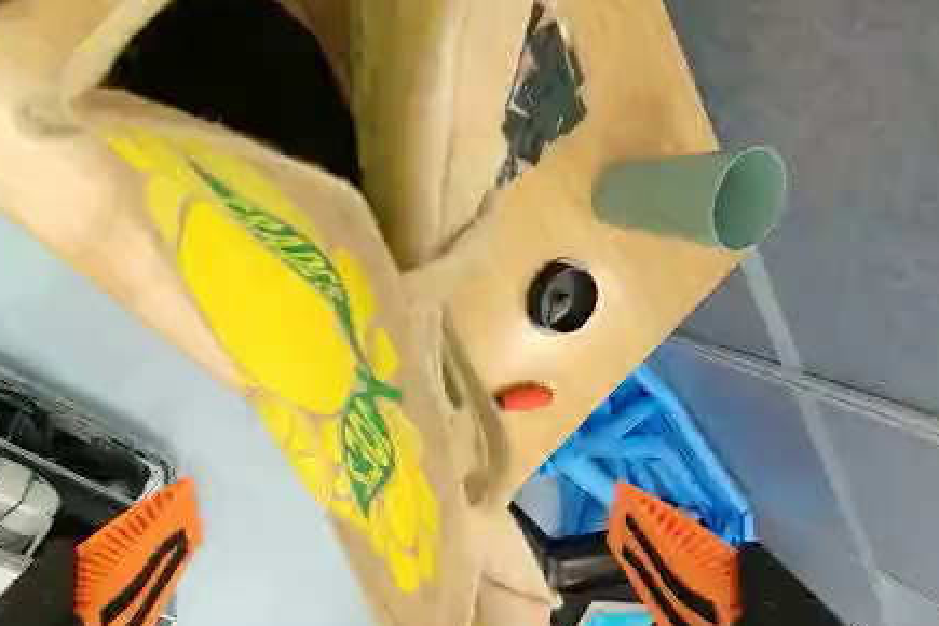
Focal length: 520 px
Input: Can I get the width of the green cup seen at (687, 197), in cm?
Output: 8.0 cm
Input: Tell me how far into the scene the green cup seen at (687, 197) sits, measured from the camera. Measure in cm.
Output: 44.4 cm
